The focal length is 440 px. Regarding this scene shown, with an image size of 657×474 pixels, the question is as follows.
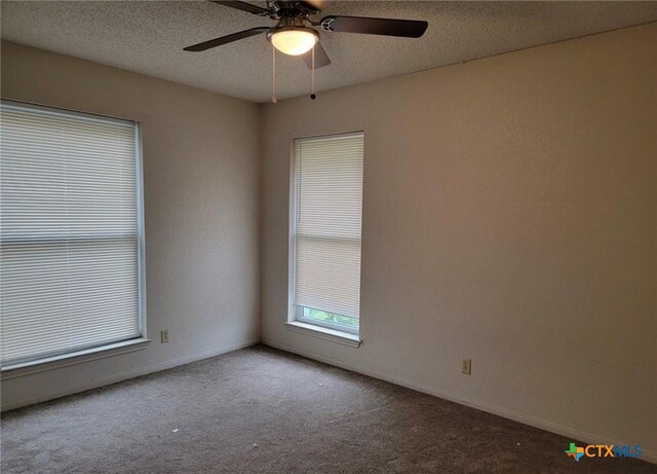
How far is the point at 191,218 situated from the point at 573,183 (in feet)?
9.95

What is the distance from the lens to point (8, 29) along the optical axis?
2.65m

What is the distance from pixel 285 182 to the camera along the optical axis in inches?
170

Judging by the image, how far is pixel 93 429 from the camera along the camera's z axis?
2.77 m

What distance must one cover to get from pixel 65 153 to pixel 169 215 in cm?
91

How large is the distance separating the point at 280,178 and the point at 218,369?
1.88 metres

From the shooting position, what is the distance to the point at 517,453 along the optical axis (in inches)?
101

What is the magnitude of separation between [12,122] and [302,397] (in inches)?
110

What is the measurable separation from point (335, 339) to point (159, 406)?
1548 mm

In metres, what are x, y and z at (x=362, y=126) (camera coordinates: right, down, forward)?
(0.29, -0.92, 3.67)

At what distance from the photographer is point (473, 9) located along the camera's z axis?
89.7 inches

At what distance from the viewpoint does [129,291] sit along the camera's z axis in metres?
3.64

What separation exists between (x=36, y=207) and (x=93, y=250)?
1.66 feet

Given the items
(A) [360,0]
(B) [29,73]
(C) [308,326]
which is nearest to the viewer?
(A) [360,0]

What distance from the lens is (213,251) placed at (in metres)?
4.17

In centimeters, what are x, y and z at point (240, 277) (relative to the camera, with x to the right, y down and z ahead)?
(-89, 41, 444)

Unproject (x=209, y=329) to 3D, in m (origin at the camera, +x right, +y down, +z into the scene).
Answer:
(-1.14, 0.88, 4.19)

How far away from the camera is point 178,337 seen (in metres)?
3.94

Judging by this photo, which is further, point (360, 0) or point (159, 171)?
point (159, 171)

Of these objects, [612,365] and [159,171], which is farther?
[159,171]

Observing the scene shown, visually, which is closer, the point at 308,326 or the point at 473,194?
the point at 473,194

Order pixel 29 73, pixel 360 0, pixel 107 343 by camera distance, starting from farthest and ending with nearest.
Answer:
pixel 107 343 > pixel 29 73 > pixel 360 0

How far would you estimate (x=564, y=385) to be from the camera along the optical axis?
9.10 ft
